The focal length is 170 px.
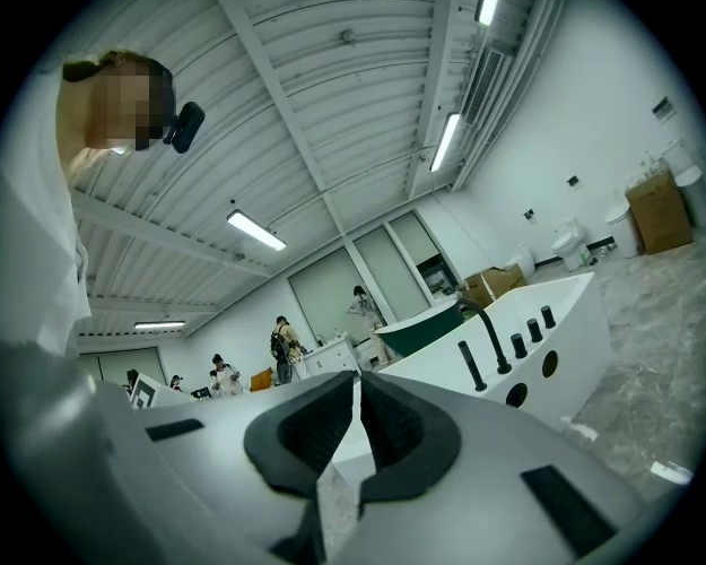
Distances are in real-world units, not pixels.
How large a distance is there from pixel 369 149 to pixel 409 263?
7.663 feet

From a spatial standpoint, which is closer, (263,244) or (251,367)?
(263,244)

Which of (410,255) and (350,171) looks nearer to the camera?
(350,171)

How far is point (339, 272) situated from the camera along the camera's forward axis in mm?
3862

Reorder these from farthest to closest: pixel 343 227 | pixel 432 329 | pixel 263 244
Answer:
pixel 343 227, pixel 263 244, pixel 432 329

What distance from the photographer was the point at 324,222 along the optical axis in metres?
3.260

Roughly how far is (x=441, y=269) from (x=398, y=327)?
7.295ft

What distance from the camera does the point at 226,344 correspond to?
12.605 ft

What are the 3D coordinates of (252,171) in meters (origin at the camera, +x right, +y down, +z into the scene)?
(-1.149, -1.273, 1.582)

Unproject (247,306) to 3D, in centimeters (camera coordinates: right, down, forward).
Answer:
(-268.5, 61.7, 393.3)

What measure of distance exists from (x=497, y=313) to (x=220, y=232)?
11.080ft

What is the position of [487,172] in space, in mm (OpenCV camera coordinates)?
(2834, -2344, 2658)

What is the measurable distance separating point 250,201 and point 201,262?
58.21 inches

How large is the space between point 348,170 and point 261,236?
1.617 metres

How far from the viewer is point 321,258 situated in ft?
12.944

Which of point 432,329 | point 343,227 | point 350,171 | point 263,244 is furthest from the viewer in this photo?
point 343,227

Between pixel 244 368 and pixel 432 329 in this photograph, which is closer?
pixel 432 329

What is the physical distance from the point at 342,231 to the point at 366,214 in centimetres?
67.4

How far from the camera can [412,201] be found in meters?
3.800

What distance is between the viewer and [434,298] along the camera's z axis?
3382 millimetres

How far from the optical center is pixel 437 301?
349.6 cm

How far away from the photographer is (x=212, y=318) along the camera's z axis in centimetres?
402.0

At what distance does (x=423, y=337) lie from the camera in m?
2.035
